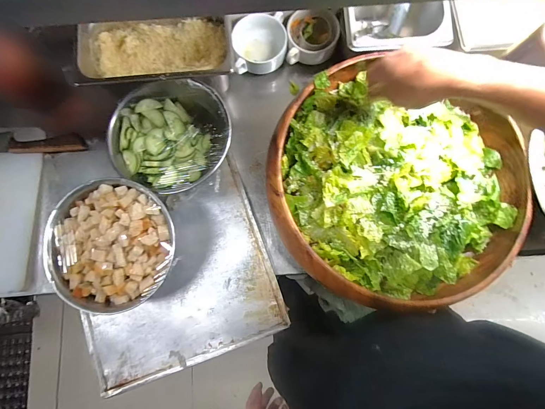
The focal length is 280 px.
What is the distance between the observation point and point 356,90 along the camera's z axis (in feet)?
1.537

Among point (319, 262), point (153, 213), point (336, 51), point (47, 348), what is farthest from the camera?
point (47, 348)

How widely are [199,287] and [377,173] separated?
35.9 cm

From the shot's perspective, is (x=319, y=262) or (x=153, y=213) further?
(x=153, y=213)

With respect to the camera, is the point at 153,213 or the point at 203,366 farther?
the point at 203,366

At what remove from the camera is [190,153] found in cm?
49.1

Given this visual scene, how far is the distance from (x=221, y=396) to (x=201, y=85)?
1.363m

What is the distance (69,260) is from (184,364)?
0.809 feet

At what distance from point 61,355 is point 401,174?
5.350 ft

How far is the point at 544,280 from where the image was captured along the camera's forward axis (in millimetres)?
1321

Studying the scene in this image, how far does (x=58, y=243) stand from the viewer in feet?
1.356

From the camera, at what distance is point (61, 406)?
1240 millimetres

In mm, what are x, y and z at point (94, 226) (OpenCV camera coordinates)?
(-261, 32, 408)

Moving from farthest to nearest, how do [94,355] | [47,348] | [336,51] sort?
1. [47,348]
2. [336,51]
3. [94,355]

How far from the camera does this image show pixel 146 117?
1.548 feet

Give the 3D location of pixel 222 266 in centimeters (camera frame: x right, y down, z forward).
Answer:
(-8.9, 11.2, 49.9)

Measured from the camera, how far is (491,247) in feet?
1.414

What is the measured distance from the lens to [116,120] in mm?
456

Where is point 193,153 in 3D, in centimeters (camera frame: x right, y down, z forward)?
(-13.9, -9.1, 49.3)

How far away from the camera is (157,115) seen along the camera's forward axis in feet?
1.570

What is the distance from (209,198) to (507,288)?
154.4 cm

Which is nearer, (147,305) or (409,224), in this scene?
(409,224)

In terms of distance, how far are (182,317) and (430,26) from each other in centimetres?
67.1
